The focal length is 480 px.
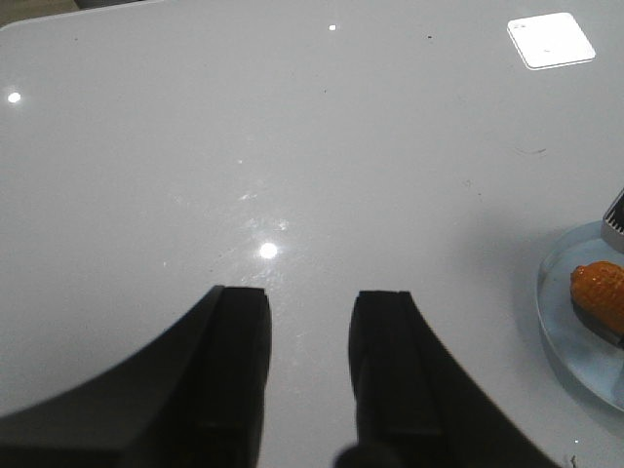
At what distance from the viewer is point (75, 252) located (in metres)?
0.501

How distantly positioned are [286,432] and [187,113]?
1.276ft

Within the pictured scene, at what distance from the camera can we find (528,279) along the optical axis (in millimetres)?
450

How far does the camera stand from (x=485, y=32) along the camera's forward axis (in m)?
0.638

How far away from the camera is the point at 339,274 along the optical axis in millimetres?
466

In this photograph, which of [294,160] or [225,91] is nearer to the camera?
[294,160]

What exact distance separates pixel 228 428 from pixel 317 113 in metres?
0.532

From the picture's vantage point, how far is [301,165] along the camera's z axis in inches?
21.33

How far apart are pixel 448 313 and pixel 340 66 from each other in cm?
34.8

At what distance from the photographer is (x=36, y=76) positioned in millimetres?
652

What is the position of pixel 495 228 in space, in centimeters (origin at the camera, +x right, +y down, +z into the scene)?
(18.3, 1.6, 48.1)

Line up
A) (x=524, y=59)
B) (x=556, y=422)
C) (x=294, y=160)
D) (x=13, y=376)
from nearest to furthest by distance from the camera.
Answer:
1. (x=556, y=422)
2. (x=13, y=376)
3. (x=294, y=160)
4. (x=524, y=59)

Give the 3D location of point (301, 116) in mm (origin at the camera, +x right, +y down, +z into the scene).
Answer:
(-14, -117, 582)

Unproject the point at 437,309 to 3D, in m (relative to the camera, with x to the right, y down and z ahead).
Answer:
(0.114, 0.089, 0.441)

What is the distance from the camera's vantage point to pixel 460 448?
67 millimetres

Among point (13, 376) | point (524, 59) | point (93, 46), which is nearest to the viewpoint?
point (13, 376)

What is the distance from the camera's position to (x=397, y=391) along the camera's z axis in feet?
0.264

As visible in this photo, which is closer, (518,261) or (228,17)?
(518,261)

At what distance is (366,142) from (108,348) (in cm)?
34.1

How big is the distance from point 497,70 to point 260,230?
1.179 ft

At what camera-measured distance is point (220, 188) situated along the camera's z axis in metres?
0.532

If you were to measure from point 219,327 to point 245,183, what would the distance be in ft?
1.446

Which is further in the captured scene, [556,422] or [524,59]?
[524,59]
